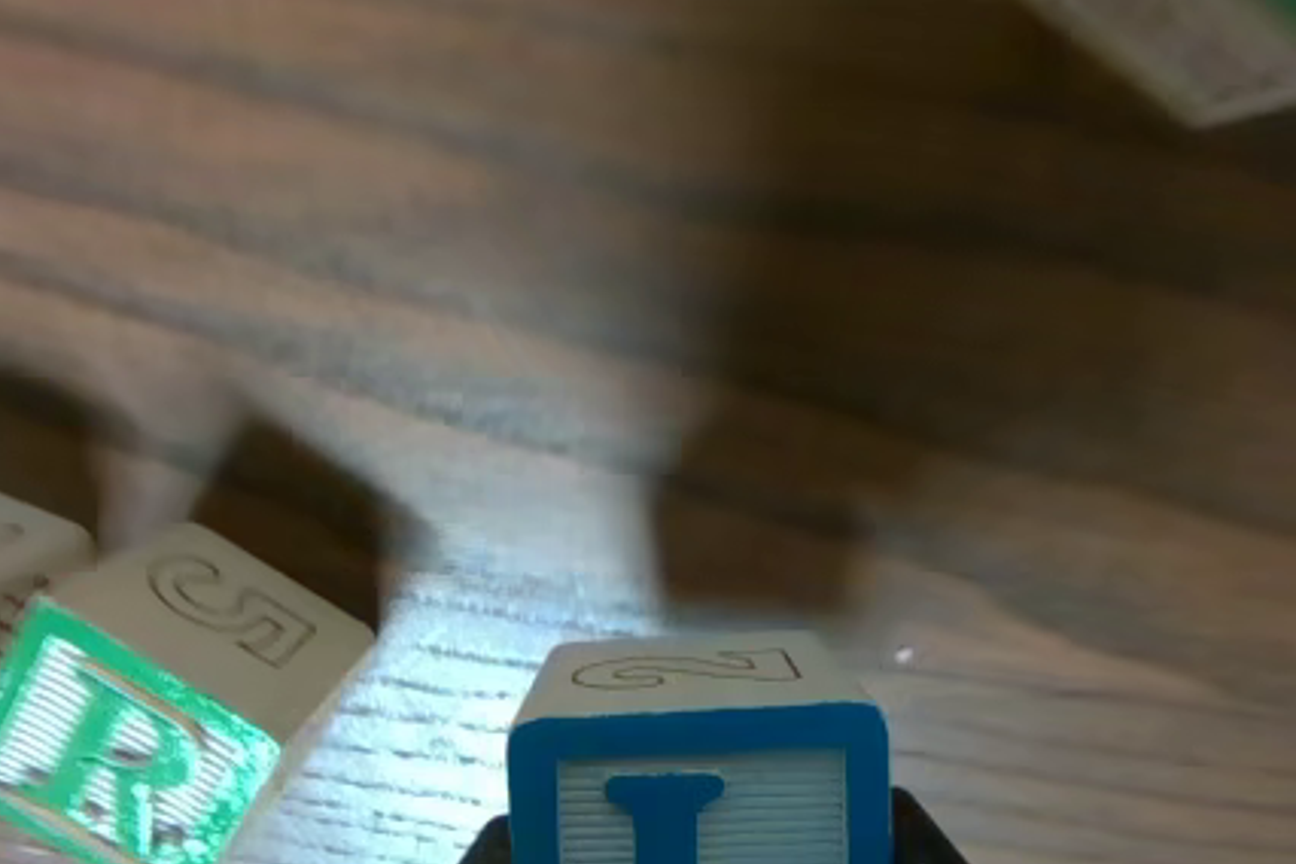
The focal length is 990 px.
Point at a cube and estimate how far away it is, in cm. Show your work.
Location: (698, 749)
Edge pixels: (516, 862), (890, 845)
Size in the image = √((890 - 516)² + (862 - 845)²) = 374 px
True size ≈ 3.1 cm
Distance from the camera = focal length · true size / size in the image = 990 · 3.1 / 374 = 8.2 cm
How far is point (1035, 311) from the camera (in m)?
0.117
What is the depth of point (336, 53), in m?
0.113
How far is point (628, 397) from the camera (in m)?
0.123
